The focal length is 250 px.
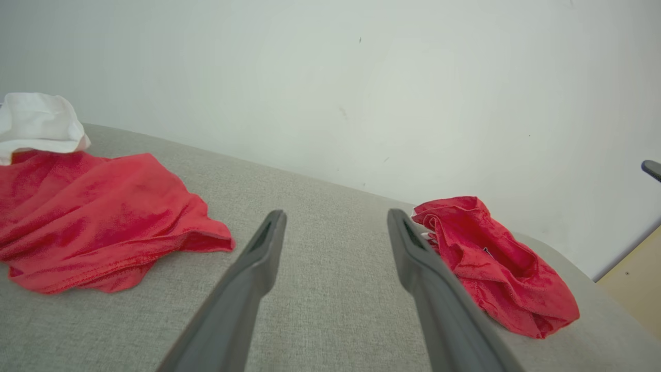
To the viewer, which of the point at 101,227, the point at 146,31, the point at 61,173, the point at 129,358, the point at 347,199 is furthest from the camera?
the point at 146,31

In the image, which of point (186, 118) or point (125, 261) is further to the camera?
point (186, 118)

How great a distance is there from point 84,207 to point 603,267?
5.524ft

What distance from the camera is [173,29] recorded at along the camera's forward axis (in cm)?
51.0

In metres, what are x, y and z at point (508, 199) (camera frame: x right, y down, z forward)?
(0.581, 0.007, 0.821)

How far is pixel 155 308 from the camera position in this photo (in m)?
0.17

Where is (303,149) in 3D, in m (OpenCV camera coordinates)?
(-0.071, -0.125, 0.672)

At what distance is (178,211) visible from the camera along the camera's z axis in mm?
218

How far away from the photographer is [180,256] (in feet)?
0.67

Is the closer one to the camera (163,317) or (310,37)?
(163,317)

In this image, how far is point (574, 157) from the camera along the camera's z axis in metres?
0.77

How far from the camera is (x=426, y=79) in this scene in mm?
614

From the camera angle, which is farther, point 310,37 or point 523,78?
point 523,78

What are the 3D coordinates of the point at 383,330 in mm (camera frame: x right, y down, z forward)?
(44, 112, 210)

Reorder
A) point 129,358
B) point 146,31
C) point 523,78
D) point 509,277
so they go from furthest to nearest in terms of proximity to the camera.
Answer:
point 523,78 > point 146,31 > point 509,277 > point 129,358

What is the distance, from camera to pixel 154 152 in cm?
33.8

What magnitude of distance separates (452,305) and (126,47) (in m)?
0.73

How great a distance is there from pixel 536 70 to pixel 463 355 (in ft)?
2.75

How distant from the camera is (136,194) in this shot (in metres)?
0.19

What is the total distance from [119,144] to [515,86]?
0.85 m

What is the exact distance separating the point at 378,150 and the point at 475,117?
27.0 centimetres

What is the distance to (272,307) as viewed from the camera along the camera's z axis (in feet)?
0.64

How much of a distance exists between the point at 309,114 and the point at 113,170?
485mm
